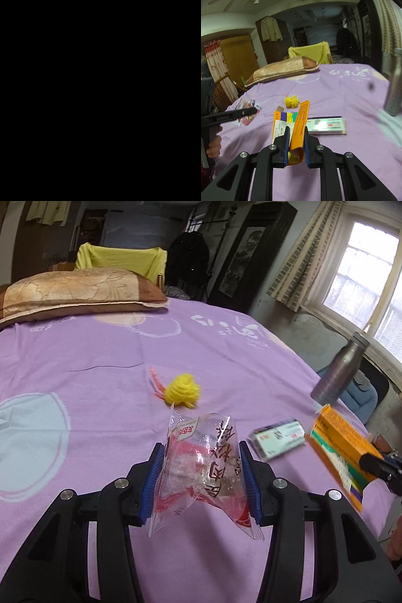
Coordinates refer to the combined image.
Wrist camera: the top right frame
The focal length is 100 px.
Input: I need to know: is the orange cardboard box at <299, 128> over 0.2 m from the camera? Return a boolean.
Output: false
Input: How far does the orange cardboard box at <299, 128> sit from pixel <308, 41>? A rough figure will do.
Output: 5.4 m
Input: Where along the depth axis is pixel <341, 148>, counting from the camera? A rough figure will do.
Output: 0.2 m
